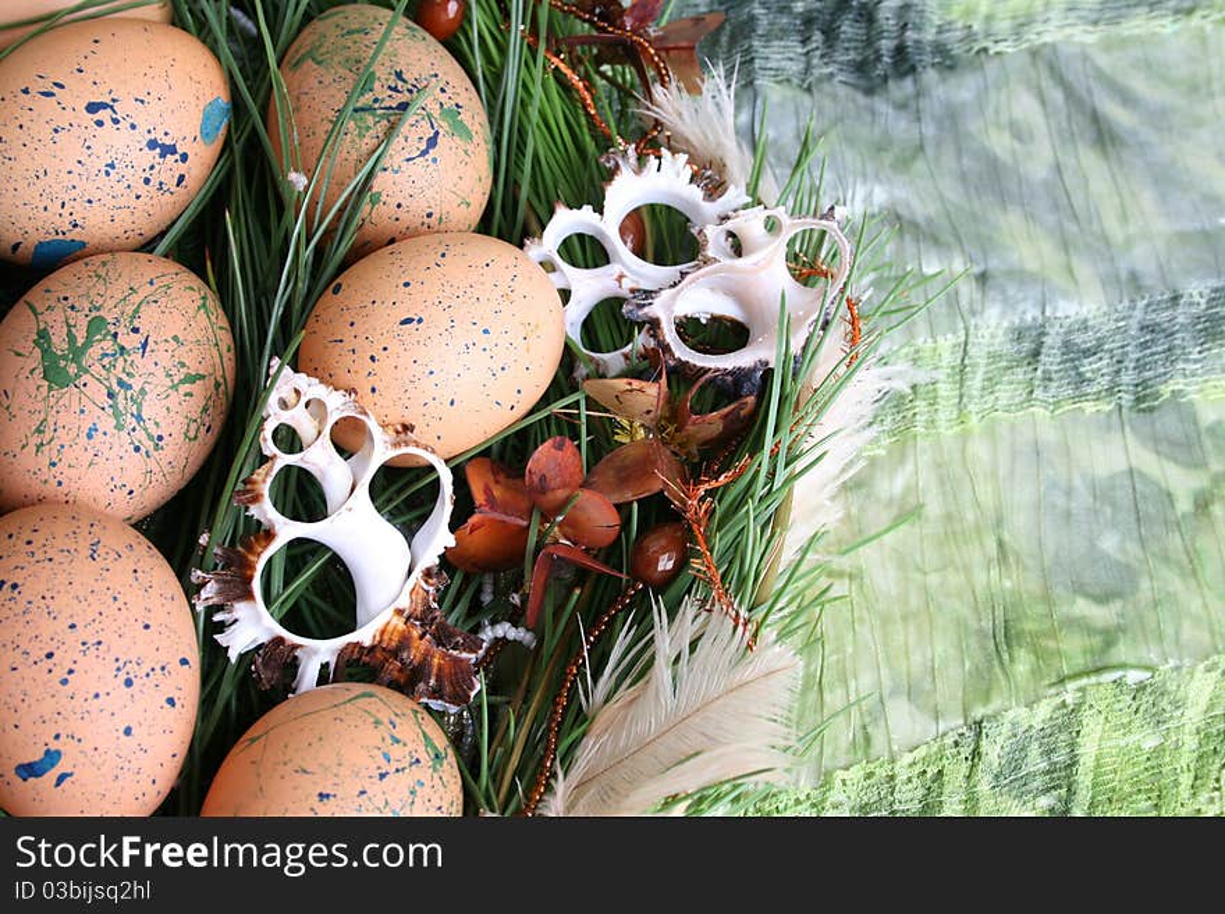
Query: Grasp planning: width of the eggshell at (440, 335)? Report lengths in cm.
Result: Something like 4.6 centimeters.
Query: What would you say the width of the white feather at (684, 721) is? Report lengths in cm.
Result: About 3.0 centimeters, judging by the image.
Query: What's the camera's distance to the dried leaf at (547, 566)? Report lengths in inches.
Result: Depth: 15.3 inches.
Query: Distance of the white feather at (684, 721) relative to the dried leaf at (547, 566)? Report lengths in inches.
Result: Approximately 1.7 inches.
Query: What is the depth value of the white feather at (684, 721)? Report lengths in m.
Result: That's 0.377 meters.
